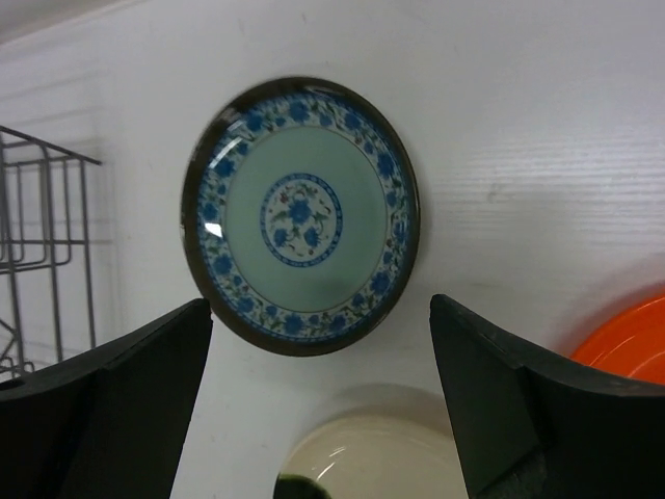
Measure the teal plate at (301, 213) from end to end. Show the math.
True span ≈ 14.6 cm
Edges: (300, 77), (300, 355)
Span in pixels = 355 - 77 = 278 px
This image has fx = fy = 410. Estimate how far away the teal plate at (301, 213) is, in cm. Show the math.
Distance = focal length * true span / span in pixels = 410 * 14.6 / 278 = 21.5 cm
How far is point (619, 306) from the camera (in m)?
0.171
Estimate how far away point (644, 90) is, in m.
0.161
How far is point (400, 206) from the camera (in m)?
0.198
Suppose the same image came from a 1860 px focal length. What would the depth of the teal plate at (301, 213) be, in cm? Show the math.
Distance = focal length * true span / span in pixels = 1860 * 14.6 / 278 = 97.7 cm
